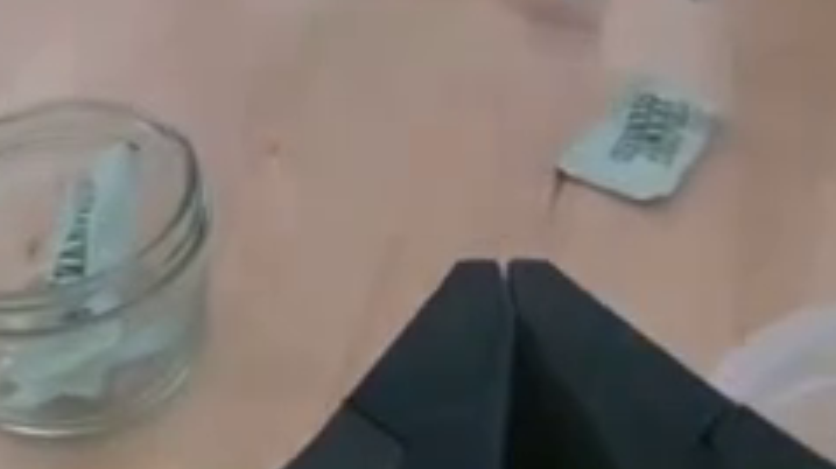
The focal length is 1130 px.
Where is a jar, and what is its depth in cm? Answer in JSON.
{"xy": [47, 204], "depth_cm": 27.9}
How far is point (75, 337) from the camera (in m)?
0.246
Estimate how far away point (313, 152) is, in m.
0.345
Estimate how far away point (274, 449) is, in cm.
25.8
